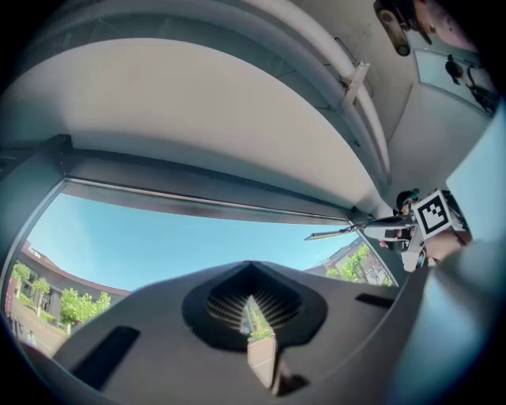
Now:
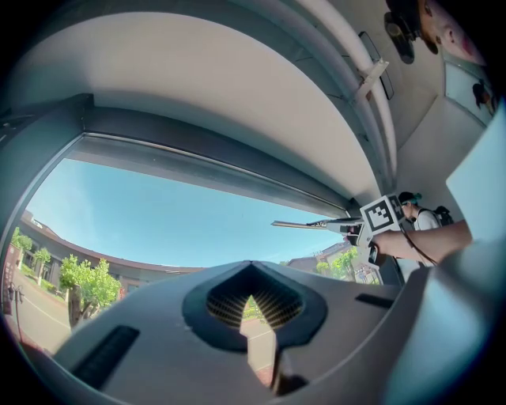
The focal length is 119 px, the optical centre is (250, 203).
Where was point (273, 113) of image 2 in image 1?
[262, 139]
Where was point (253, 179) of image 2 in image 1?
[249, 211]
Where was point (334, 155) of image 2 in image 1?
[330, 170]
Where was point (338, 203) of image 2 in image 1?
[340, 215]
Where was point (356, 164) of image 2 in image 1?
[353, 174]
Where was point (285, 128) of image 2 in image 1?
[277, 153]
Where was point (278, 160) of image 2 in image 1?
[274, 187]
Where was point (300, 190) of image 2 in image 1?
[301, 212]
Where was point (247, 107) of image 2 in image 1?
[233, 137]
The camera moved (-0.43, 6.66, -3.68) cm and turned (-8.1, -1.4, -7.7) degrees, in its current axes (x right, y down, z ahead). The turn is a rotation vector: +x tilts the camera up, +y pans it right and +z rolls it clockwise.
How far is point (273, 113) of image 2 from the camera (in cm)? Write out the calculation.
Match in image 1: (262, 139)
Lens distortion: too large to triangulate
Estimated depth: about 32.6 cm
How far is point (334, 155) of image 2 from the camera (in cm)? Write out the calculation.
Match in image 1: (330, 170)
Lens distortion: too large to triangulate
Estimated depth: about 48.5 cm
